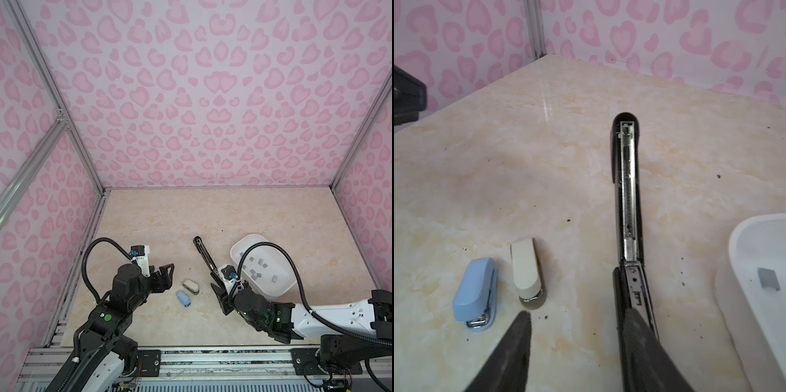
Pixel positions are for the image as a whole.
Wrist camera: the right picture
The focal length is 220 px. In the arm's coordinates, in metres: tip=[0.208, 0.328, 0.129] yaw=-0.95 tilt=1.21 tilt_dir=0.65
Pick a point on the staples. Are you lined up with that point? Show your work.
Staples: at (769, 278)
Going straight down, the gripper lands at: (585, 366)
Gap right in the image: about 0.184 m
Gap up in the image: about 0.063 m
Image right, in the arm's axes = (cos(yaw), sin(yaw)) = (cos(-0.95), sin(-0.95)) = (0.582, -0.813)
Image up, in the arm's axes = (-sin(yaw), cos(yaw)) = (0.813, 0.582)
Move = gap right * image right + gap up * image up = 0.184 * (0.582, -0.813) + 0.063 * (0.813, 0.582) = (0.158, -0.113) m
Goal = tip + move = (0.208, 0.328) + (0.158, -0.113) = (0.366, 0.215) m
Length of the move = sqrt(0.158^2 + (-0.113)^2) = 0.194 m
Lined up (within 0.02 m)? 0.194 >= 0.02, so no
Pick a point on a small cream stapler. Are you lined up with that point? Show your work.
Small cream stapler: at (526, 268)
Going straight down, the gripper lands at: (585, 366)
Gap right in the image: about -0.051 m
Gap up in the image: about 0.066 m
Image right, in the arm's axes = (cos(yaw), sin(yaw)) = (cos(-0.95), sin(-0.95)) = (0.582, -0.813)
Image up, in the arm's axes = (-sin(yaw), cos(yaw)) = (0.813, 0.582)
Move = gap right * image right + gap up * image up = -0.051 * (0.582, -0.813) + 0.066 * (0.813, 0.582) = (0.024, 0.080) m
Goal = tip + move = (0.208, 0.328) + (0.024, 0.080) = (0.232, 0.408) m
Length of the move = sqrt(0.024^2 + 0.080^2) = 0.084 m
Lined up (within 0.02 m)? 0.084 >= 0.02, so no
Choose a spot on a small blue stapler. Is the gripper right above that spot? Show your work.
Small blue stapler: at (475, 292)
Going straight down, the gripper lands at: (585, 366)
Gap right in the image: about -0.094 m
Gap up in the image: about 0.047 m
Image right, in the arm's axes = (cos(yaw), sin(yaw)) = (cos(-0.95), sin(-0.95)) = (0.582, -0.813)
Image up, in the arm's axes = (-sin(yaw), cos(yaw)) = (0.813, 0.582)
Move = gap right * image right + gap up * image up = -0.094 * (0.582, -0.813) + 0.047 * (0.813, 0.582) = (-0.016, 0.104) m
Goal = tip + move = (0.208, 0.328) + (-0.016, 0.104) = (0.192, 0.432) m
Length of the move = sqrt((-0.016)^2 + 0.104^2) = 0.105 m
Lined up (within 0.02 m)? 0.105 >= 0.02, so no
